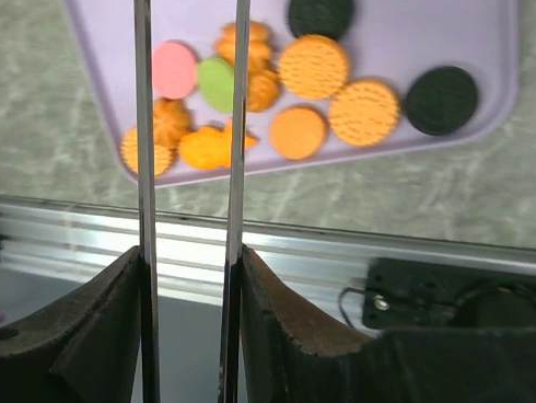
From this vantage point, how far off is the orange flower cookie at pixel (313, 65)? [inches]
11.8
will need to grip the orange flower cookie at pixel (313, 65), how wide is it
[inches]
1.9
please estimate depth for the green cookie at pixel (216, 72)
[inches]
12.6
